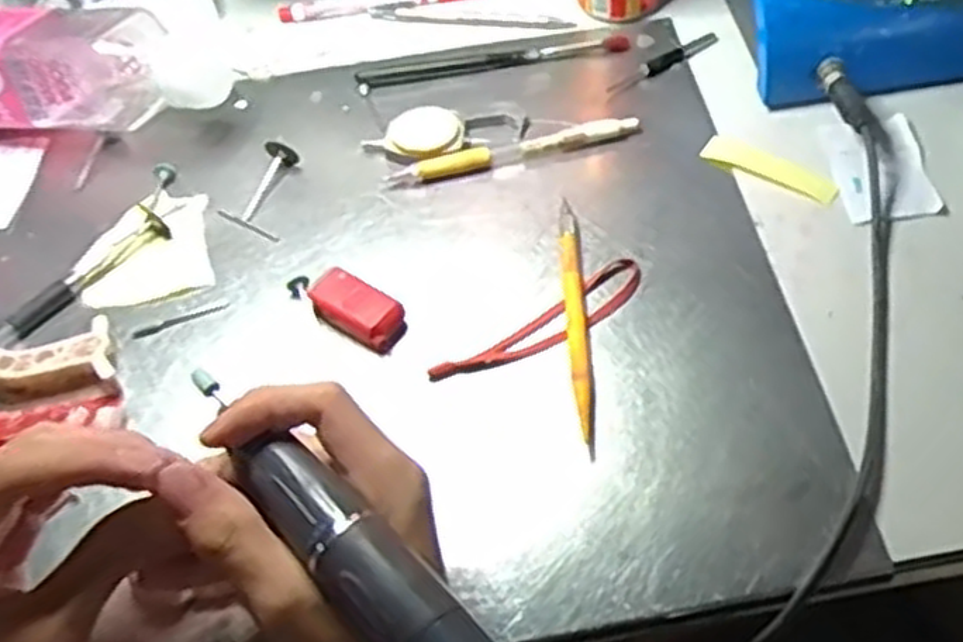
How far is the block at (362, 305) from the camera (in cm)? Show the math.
Edge pixels: (311, 283), (401, 336)
Real span parallel to the image plane: about 4.9 cm
Apparent span = sqrt((401 - 311)^2 + (336 - 283)^2) = 104 px
Focal length: about 960 px
Distance from the camera = focal length * real span / apparent span = 960 * 4.9 / 104 = 45.2 cm
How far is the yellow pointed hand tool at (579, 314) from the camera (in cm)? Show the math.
Edge pixels: (565, 200), (590, 459)
Real span parallel to the image plane: about 12.2 cm
Apparent span = sqrt((590 - 565)^2 + (459 - 200)^2) = 260 px
Distance from the camera = focal length * real span / apparent span = 960 * 12.2 / 260 = 45.0 cm
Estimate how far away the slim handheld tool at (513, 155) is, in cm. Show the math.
Edge pixels: (387, 179), (640, 123)
Real span parallel to the image plane: about 14.3 cm
Apparent span = sqrt((640 - 387)^2 + (179 - 123)^2) = 259 px
Distance from the camera = focal length * real span / apparent span = 960 * 14.3 / 259 = 53.0 cm
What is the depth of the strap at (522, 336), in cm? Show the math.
Edge pixels: (430, 381), (636, 262)
Real span parallel to the image plane: about 11.1 cm
Apparent span = sqrt((636 - 430)^2 + (381 - 262)^2) = 238 px
Distance from the camera = focal length * real span / apparent span = 960 * 11.1 / 238 = 44.8 cm
